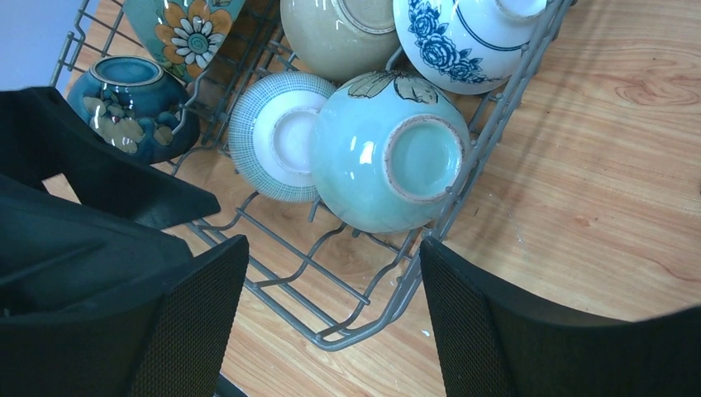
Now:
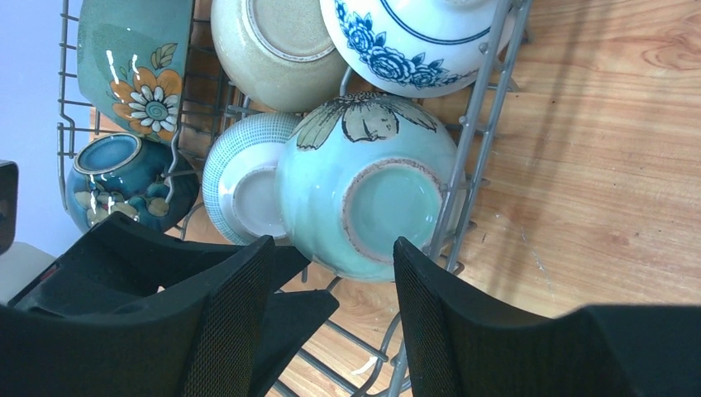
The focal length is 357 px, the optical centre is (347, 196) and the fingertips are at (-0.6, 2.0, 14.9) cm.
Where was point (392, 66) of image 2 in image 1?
[441, 53]
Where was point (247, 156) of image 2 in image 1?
[291, 98]
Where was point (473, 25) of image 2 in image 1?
[511, 39]
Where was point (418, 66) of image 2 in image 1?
[462, 59]
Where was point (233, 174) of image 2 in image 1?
[276, 109]
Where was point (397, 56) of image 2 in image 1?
[449, 46]
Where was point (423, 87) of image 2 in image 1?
[456, 80]
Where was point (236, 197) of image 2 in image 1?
[276, 126]
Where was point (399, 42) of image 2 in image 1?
[454, 35]
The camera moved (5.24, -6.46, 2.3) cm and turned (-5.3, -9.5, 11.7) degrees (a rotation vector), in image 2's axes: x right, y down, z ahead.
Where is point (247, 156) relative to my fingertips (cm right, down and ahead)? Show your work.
In image 1: (291, 98)
Lens distortion: small
Without the rotation = (291, 98) rotated by (5.3, 9.5, -11.7) degrees = (327, 71)
Shift in y = 71 - 156 = -85 px
Pixels from centre = 71 - 196 = -125 px
Depth = (focal length * move down - pixels from centre * move ahead) / shift = (357 * (-6.46) - (-125) * 2.3) / (-85) = (-2306.22 - (-287.5)) / (-85) = -2018.72 / (-85) = 23.7 cm
Right of the camera = (x - centre x) * depth / focal length = (247 - 347) * 23.7 / 357 = -6.6 cm
Down from the camera = (y - centre y) * depth / focal length = (156 - 196) * 23.7 / 357 = -2.7 cm
Offset = (right, down, depth) - fingertips = (-6.6, -2.7, 23.7) - (-0.6, 2.0, 14.9) = (-6.0, -4.7, 8.8) cm
Between the fingers? no
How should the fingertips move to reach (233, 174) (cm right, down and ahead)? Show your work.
In image 1: (276, 109)
Lens distortion: small
Without the rotation = (276, 109) rotated by (5.3, 9.5, -11.7) degrees = (315, 86)
Shift in y = 86 - 174 = -88 px
Pixels from centre = 86 - 196 = -110 px
Depth = (focal length * move down - pixels from centre * move ahead) / shift = (357 * (-6.46) - (-110) * 2.3) / (-88) = (-2306.22 - (-253)) / (-88) = -2053.22 / (-88) = 23.3 cm
Right of the camera = (x - centre x) * depth / focal length = (233 - 347) * 23.3 / 357 = -7.4 cm
Down from the camera = (y - centre y) * depth / focal length = (174 - 196) * 23.3 / 357 = -1.4 cm
Offset = (right, down, depth) - fingertips = (-7.4, -1.4, 23.3) - (-0.6, 2.0, 14.9) = (-6.8, -3.4, 8.4) cm
Between the fingers? no
